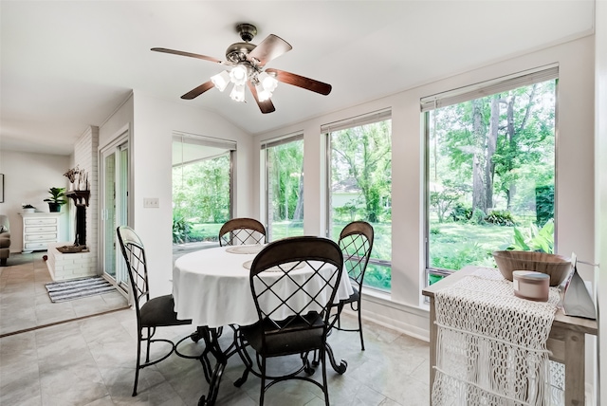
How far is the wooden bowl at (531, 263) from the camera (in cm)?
129.4
